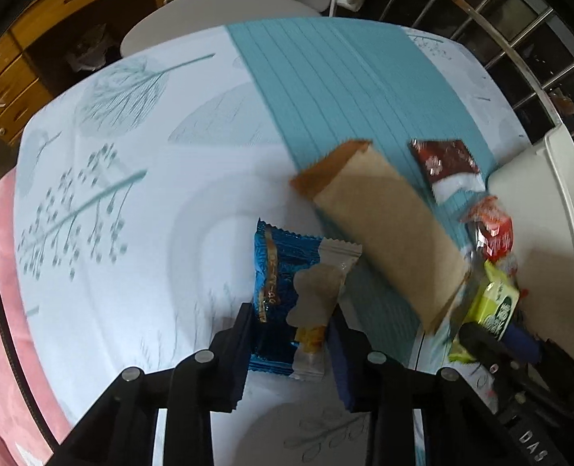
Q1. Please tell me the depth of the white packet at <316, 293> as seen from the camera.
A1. 9.8 cm, roughly.

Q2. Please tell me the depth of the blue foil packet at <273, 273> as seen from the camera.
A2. 9.9 cm, roughly.

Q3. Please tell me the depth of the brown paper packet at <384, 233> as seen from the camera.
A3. 13.1 cm, roughly.

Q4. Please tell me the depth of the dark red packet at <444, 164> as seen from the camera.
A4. 15.4 cm, roughly.

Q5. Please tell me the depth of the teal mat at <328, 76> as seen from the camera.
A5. 17.0 cm, roughly.

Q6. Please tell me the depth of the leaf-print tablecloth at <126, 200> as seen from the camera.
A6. 12.7 cm, roughly.

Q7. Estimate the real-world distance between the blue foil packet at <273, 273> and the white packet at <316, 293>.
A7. approx 1.9 cm

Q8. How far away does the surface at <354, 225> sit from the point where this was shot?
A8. I'd estimate 13.0 cm.

